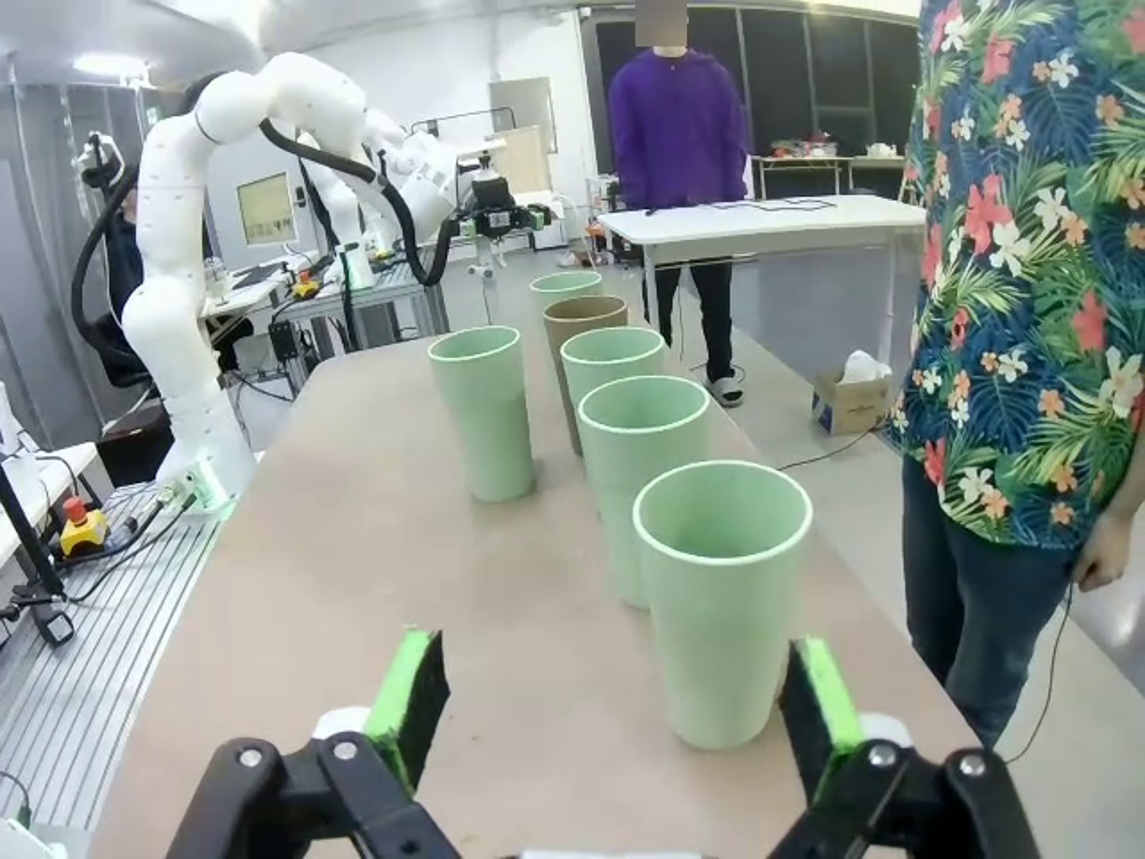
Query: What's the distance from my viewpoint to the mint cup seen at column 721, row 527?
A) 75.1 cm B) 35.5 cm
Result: B)
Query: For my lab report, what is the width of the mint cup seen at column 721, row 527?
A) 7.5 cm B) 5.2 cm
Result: A)
